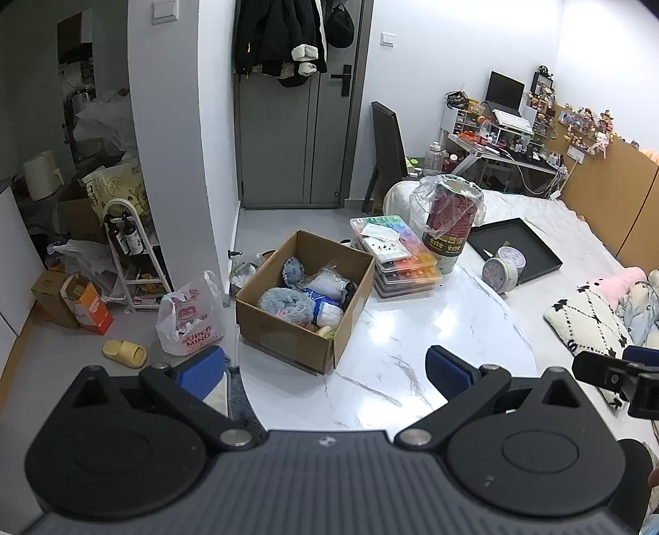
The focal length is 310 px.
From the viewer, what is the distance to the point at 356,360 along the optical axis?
48.4 centimetres

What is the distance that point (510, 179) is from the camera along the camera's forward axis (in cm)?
201.7

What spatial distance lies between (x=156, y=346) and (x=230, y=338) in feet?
1.18

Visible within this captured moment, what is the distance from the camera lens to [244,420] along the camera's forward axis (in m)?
1.00

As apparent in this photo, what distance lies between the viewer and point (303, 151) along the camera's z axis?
1.93 m

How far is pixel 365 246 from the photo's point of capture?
0.62 meters

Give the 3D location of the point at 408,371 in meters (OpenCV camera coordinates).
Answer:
(0.136, 0.159, 0.473)

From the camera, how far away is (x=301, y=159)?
196.2cm

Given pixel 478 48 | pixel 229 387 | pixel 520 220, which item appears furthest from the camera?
pixel 478 48

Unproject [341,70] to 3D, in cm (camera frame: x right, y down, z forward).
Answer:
(9.5, -125.0, 156.6)

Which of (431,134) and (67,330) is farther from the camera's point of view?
(431,134)

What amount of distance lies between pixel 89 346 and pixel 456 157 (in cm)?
237.1

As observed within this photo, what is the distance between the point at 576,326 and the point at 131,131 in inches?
72.99

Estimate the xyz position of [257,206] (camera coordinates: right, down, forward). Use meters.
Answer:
(-0.495, -0.493, 2.143)

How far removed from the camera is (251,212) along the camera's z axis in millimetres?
2107

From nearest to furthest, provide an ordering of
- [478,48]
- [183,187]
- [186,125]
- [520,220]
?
[186,125] < [183,187] < [520,220] < [478,48]

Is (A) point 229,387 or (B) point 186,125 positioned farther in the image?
(A) point 229,387

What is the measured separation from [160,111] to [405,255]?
2.921ft

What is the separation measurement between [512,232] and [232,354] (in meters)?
1.44

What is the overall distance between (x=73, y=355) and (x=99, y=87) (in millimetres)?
1506

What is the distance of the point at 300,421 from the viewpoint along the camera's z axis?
398mm

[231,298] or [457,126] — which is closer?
[231,298]

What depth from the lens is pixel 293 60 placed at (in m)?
1.34
